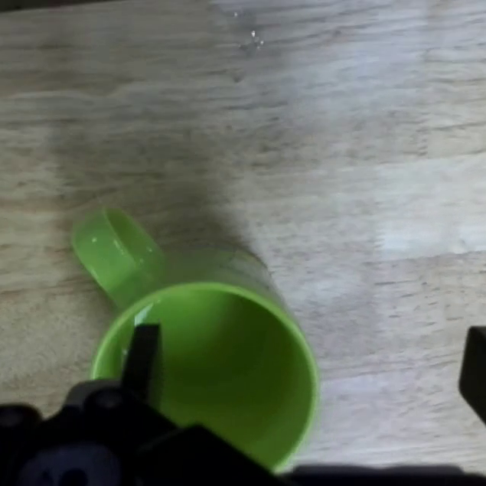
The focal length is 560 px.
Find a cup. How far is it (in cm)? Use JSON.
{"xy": [239, 383], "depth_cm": 27.9}
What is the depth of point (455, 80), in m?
0.27
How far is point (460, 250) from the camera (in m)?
0.29
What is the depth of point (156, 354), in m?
0.14
